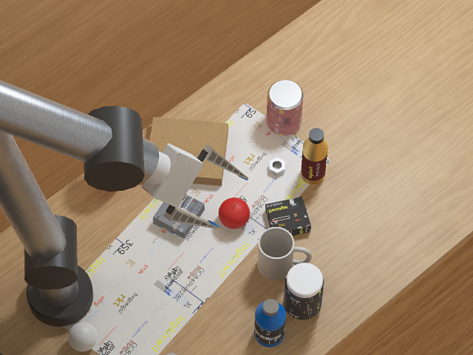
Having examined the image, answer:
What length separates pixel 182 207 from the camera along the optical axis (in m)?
3.100

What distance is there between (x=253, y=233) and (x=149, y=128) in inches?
13.03

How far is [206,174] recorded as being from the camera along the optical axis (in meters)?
3.137

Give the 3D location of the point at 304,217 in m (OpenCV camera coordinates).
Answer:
(0.138, 0.080, 3.093)

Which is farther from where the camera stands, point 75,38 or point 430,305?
point 430,305

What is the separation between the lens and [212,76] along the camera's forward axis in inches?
159.35

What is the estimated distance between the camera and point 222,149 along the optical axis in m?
3.168

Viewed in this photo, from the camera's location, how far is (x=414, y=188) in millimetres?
3157

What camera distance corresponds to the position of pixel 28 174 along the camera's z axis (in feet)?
8.513

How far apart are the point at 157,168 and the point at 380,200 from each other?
71.4cm

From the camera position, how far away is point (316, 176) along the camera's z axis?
10.277 feet

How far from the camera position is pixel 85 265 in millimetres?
3067

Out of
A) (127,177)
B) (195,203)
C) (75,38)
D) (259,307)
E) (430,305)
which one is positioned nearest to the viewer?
(127,177)

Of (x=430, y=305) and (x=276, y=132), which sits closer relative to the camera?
(x=276, y=132)

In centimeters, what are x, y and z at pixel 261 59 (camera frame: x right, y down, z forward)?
(5.5, -25.5, 331.6)

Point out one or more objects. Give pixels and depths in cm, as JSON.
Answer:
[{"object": "can", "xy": [284, 107], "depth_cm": 312.5}, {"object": "bottle", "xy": [314, 157], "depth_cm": 306.7}]

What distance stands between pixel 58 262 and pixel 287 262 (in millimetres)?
473

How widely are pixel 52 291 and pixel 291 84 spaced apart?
2.166ft
